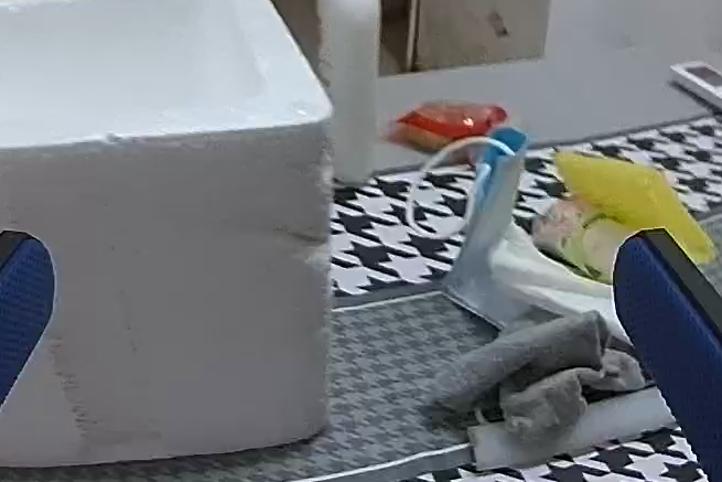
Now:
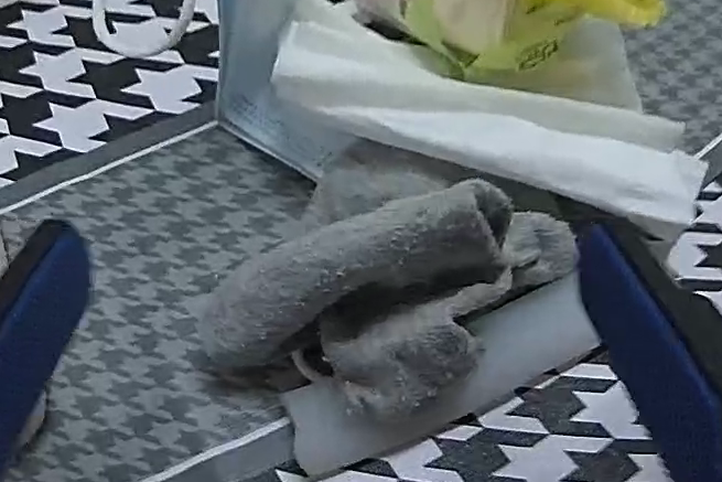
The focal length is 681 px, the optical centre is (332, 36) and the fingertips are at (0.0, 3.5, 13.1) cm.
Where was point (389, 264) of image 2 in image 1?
[546, 347]
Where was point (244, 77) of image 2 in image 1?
[465, 269]
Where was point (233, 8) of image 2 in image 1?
[473, 230]
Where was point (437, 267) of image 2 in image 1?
[571, 354]
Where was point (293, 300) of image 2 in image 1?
[489, 367]
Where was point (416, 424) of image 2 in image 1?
[543, 445]
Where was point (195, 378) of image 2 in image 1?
[418, 418]
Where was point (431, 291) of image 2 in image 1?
[566, 367]
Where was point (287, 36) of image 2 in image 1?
[498, 247]
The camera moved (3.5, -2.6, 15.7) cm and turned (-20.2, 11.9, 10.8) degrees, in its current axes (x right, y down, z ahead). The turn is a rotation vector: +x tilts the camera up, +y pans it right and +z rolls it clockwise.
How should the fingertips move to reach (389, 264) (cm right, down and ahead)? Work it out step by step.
In image 1: (546, 347)
Lens distortion: too large to triangulate
Depth by eye ≈ 12.8 cm
Right of the camera ≈ 1.1 cm
Down from the camera ≈ 4.5 cm
From the fingertips = (right, down, depth) − fingertips = (1.1, 4.5, 12.8) − (0.0, 3.5, 13.1) = (1.1, 1.0, -0.3) cm
Is that point where the fingertips would close? yes
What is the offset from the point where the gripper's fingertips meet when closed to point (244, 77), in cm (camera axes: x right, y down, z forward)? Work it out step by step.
In image 1: (465, 269)
Lens distortion: too large to triangulate
Depth by eye ≈ 21.2 cm
Right of the camera = (x − centre x) × depth ÷ focal length = (244 − 332) × 21.2 ÷ 681 = -2.7 cm
Down from the camera = (y − centre y) × depth ÷ focal length = (77 − 36) × 21.2 ÷ 681 = 1.3 cm
From the fingertips = (right, down, depth) − fingertips = (-2.7, 1.3, 21.2) − (0.0, 3.5, 13.1) = (-2.7, -2.2, 8.1) cm
Is that point where the fingertips would close? no
